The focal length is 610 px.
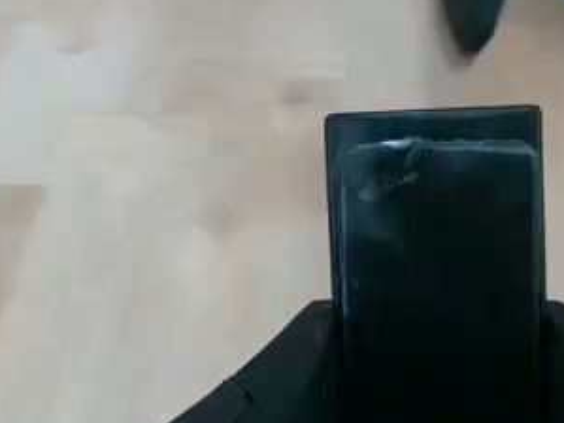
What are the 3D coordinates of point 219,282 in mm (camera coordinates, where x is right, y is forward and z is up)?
(-27, 289, -33)

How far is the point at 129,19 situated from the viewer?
0.39 metres

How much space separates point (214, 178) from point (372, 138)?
0.23 meters

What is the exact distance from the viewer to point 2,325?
11.06 inches

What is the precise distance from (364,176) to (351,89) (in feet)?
0.89

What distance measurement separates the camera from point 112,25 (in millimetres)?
390

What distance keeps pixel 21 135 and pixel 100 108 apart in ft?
0.14

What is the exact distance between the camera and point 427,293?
0.09 metres

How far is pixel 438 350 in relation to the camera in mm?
94

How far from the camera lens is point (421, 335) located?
0.09 meters

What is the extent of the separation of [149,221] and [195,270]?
3.6cm

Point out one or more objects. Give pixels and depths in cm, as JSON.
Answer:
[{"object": "dark grey block", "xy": [442, 248], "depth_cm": 9.3}]

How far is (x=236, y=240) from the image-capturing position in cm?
30.1

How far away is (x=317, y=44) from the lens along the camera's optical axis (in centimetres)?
37.9

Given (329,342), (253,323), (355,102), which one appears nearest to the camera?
(329,342)

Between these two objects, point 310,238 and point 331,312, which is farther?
point 310,238

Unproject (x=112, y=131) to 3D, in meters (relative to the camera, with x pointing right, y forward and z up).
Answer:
(-0.088, 0.342, 0.042)

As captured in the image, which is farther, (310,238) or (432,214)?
(310,238)
